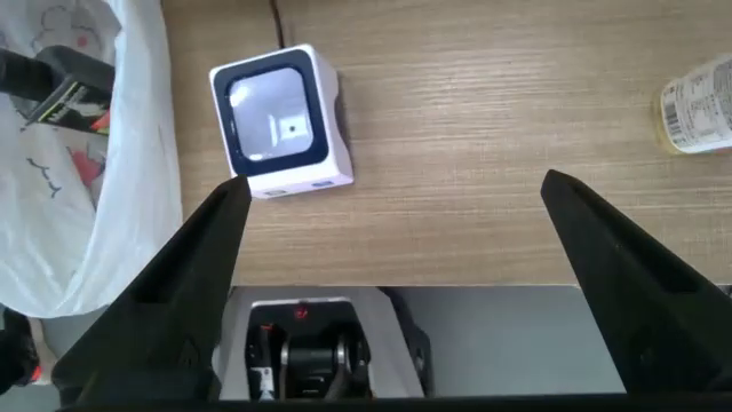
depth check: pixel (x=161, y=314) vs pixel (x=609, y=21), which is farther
pixel (x=609, y=21)
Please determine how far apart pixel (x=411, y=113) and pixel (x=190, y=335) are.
approx. 27.1 cm
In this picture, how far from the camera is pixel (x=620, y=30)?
approx. 29.5 cm
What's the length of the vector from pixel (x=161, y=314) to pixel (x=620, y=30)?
approx. 36.6 cm
